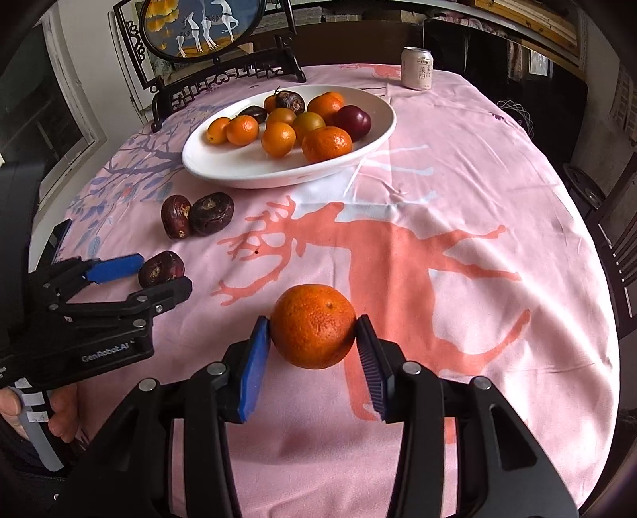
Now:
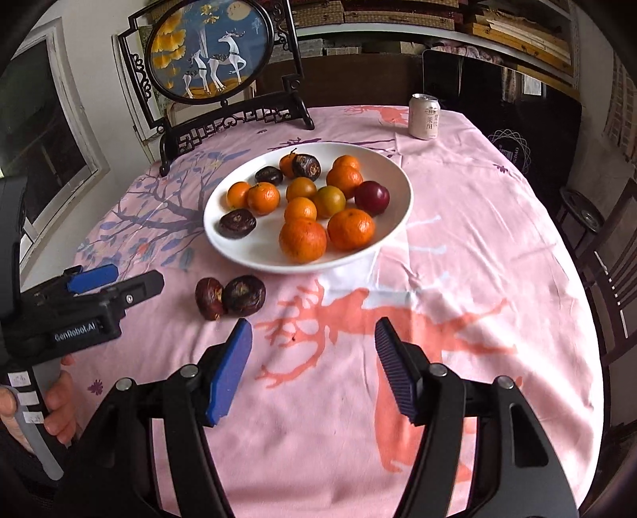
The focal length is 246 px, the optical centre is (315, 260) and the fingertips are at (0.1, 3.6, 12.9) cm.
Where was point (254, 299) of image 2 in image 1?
[219, 213]
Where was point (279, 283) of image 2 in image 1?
[249, 201]
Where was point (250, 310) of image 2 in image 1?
[215, 225]
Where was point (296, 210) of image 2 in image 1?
[273, 133]
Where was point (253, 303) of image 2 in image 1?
[217, 216]
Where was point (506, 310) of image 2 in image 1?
[504, 236]
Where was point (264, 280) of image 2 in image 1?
[233, 197]
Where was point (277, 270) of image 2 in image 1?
[243, 179]
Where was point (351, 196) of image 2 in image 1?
[331, 123]
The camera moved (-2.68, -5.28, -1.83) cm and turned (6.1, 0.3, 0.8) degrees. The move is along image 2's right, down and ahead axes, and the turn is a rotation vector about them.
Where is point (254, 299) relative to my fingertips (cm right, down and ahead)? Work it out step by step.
Same point in image 1: (219, 213)
Lens distortion: too large to triangulate
Estimated depth ≈ 21.2 cm
Right of the camera ≈ -5.4 cm
Down from the camera ≈ 3.5 cm
From the fingertips = (right, down, depth) − fingertips = (-5.4, 3.5, 21.2) − (0.1, 3.6, 12.9) = (-5.5, -0.1, 8.3) cm
Is that point where the fingertips would close? no
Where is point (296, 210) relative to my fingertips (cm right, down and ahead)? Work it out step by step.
Same point in image 1: (273, 133)
Lens distortion: too large to triangulate
Estimated depth ≈ 25.1 cm
Right of the camera = (x − centre x) × depth / focal length = (296 − 315) × 25.1 / 246 = -1.9 cm
Down from the camera = (y − centre y) × depth / focal length = (210 − 260) × 25.1 / 246 = -5.1 cm
From the fingertips = (right, down, depth) − fingertips = (-1.9, -5.1, 25.1) − (0.1, 3.6, 12.9) = (-2.0, -8.7, 12.2) cm
Is that point where the fingertips would close? no
